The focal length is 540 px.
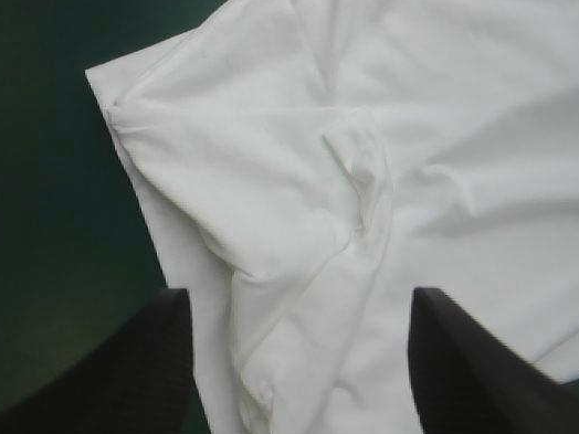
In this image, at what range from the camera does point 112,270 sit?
0.316m

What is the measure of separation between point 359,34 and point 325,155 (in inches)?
2.92

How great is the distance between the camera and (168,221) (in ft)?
1.035

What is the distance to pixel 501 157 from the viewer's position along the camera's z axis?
0.312m

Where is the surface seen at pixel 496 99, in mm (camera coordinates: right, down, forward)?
(120, -68, 312)

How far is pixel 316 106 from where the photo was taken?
314 mm

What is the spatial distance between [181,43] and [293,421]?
0.707ft

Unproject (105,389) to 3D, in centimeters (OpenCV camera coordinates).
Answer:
(-2.6, 2.4, 8.0)

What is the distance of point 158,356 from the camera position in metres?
0.097

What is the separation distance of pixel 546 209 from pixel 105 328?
25.8cm

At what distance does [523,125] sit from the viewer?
312 mm

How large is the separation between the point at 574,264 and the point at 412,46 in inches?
6.06

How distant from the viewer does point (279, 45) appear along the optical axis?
31.6 cm

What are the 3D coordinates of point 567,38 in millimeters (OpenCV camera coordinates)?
(162, -104, 312)

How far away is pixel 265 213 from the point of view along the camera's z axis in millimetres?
314

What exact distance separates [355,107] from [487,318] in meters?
0.140

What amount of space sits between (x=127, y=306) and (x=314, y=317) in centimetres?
10.5

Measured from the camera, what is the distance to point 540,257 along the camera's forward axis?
31.0 cm
